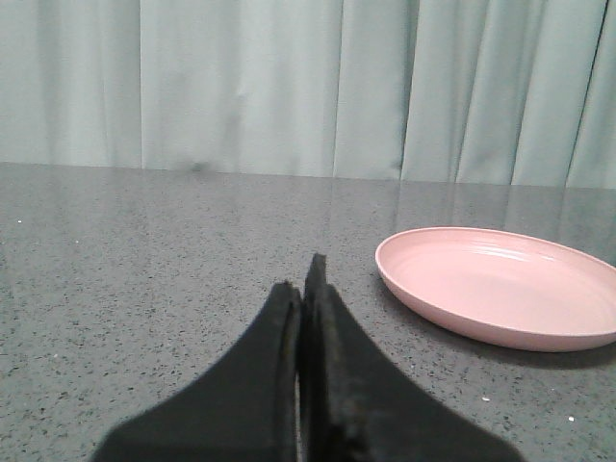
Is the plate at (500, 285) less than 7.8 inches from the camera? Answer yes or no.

No

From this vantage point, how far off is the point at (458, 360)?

11.8 inches

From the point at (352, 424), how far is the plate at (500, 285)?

14.8 inches

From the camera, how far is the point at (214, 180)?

29.2 inches

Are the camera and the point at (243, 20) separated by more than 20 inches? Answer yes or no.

Yes

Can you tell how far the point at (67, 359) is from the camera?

11.2 inches

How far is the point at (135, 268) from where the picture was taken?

16.3 inches

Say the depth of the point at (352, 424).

2.5 inches

